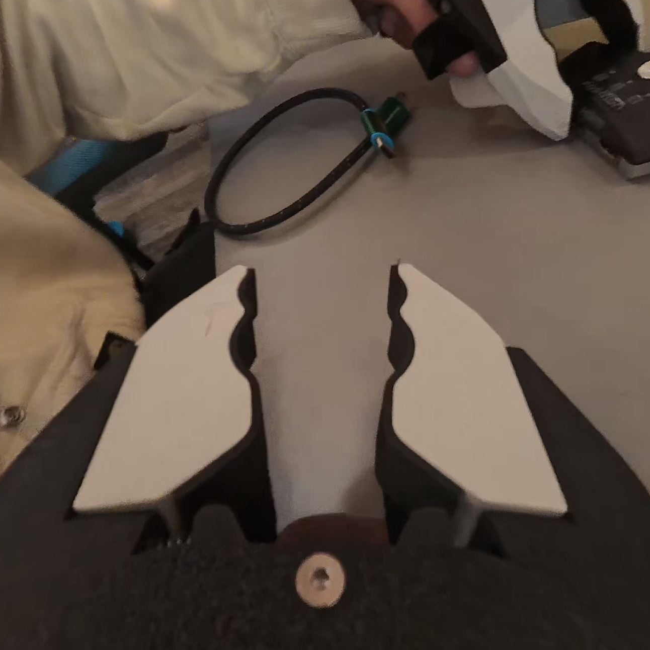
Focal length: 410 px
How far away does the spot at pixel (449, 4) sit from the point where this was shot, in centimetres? The depth is 17 centimetres.
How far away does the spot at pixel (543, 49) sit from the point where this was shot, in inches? 7 inches, roughly.
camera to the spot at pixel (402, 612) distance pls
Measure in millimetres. Roughly 49 millimetres from the viewpoint.
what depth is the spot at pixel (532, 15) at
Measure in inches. It's 7 inches away.
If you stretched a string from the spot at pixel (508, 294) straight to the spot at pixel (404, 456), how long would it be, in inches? My estimate is 5 inches.
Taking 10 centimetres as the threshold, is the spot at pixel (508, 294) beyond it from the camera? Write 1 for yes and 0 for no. 1
